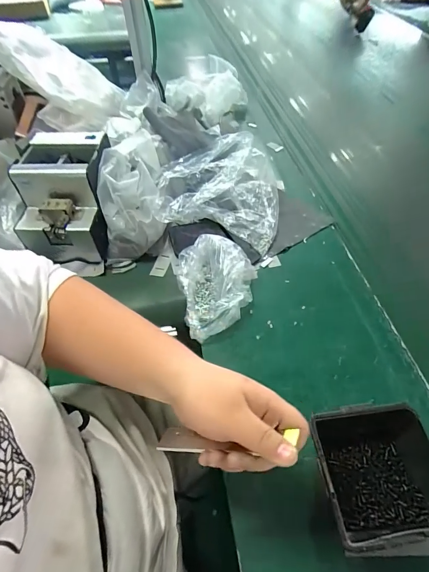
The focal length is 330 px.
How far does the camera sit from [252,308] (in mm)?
529

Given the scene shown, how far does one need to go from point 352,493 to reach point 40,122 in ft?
2.470

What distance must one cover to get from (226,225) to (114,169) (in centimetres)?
21.0

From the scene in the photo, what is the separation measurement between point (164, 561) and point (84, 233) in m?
0.465

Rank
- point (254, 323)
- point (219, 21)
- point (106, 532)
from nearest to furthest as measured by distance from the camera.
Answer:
point (106, 532) < point (254, 323) < point (219, 21)

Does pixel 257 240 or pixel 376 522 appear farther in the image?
pixel 257 240

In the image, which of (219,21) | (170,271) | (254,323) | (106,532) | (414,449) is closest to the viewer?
(106,532)

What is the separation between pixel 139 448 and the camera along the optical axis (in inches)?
19.43

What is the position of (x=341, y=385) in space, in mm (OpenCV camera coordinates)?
(171, 134, 449)

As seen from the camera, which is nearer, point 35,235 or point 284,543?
point 284,543

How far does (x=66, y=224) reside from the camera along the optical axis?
53.3 cm

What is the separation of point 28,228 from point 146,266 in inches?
7.85

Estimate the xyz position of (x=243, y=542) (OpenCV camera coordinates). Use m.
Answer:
(0.031, 0.270, 0.351)

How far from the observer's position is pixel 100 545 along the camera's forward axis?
297mm

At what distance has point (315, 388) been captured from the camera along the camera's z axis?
455mm

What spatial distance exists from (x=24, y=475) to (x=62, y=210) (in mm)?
398

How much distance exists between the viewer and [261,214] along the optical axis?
64.0cm

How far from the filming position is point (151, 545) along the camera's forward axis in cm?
38.4

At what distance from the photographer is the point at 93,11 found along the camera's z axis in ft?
5.694

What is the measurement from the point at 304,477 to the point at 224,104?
2.976 feet

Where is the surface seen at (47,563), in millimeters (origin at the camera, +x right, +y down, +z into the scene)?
(-125, 208, 249)

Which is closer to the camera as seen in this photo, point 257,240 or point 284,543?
point 284,543

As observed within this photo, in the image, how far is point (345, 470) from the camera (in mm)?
377
